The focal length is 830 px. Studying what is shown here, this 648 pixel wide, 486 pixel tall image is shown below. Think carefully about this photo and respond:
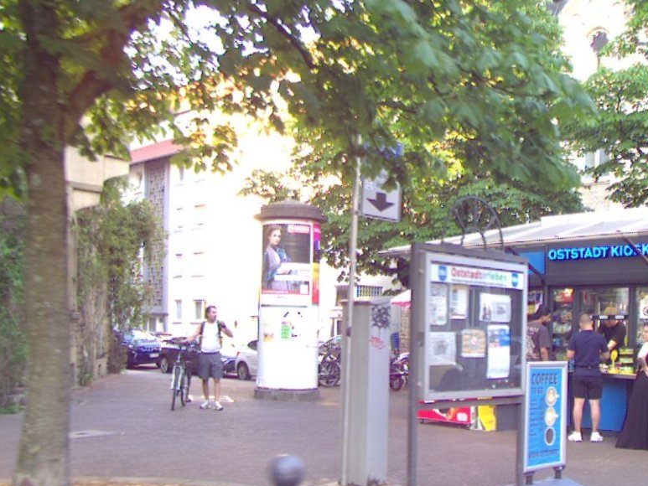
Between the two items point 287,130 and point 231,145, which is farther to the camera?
point 231,145

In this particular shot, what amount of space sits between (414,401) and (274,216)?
1218 centimetres

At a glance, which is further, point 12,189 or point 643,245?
point 12,189

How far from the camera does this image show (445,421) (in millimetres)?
12570

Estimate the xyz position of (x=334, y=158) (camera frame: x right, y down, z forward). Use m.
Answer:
(0.09, -0.68, 7.22)

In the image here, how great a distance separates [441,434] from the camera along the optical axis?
11192 mm

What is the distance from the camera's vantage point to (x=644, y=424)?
10119mm

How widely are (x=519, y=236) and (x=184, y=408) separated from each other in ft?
20.9

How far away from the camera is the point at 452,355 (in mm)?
6329

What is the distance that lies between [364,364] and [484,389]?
143 cm

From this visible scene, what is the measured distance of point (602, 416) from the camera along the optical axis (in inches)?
443

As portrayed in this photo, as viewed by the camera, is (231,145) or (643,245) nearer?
(231,145)

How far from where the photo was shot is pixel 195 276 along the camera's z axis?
51.1 meters

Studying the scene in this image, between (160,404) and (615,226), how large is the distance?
833 cm

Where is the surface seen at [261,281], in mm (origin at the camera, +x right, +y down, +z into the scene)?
(-1316, 812, 18049)

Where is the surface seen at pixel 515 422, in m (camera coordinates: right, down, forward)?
(1.62, 1.45, 6.86)

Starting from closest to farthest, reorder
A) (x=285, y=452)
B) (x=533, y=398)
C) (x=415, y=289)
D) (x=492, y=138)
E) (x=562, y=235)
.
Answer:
(x=492, y=138)
(x=415, y=289)
(x=533, y=398)
(x=285, y=452)
(x=562, y=235)

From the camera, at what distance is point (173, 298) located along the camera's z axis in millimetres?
52791

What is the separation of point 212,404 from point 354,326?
26.1 feet

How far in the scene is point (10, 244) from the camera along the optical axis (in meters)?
13.3

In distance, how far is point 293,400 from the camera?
1699 cm

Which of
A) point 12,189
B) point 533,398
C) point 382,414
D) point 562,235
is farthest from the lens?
point 12,189

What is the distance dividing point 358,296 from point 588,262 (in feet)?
17.1
